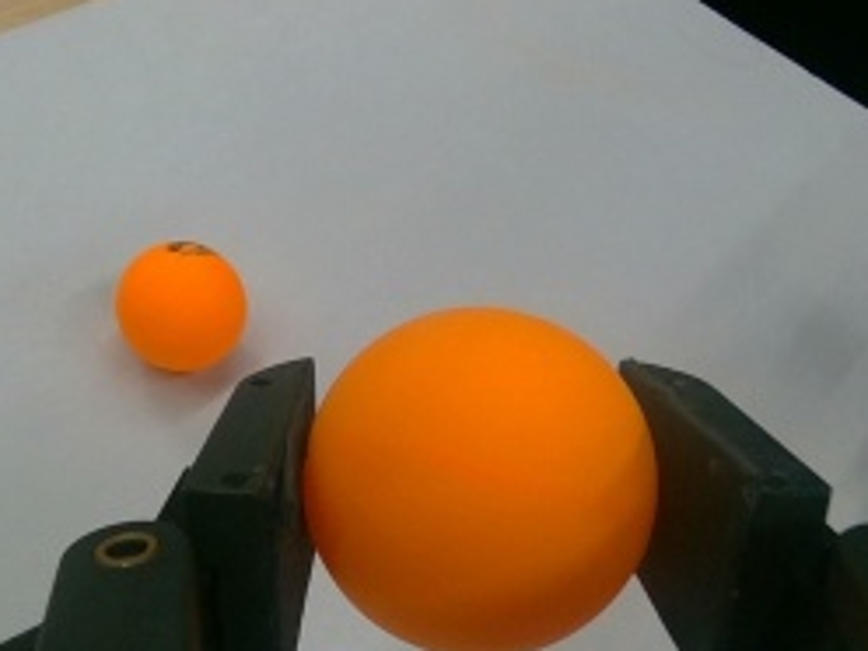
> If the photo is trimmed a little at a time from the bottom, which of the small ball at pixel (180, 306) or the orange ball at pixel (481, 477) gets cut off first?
The orange ball.
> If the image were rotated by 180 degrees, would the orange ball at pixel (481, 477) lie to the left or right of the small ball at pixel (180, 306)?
Left.
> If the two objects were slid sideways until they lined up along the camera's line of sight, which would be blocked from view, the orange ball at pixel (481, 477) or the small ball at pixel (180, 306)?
The small ball.
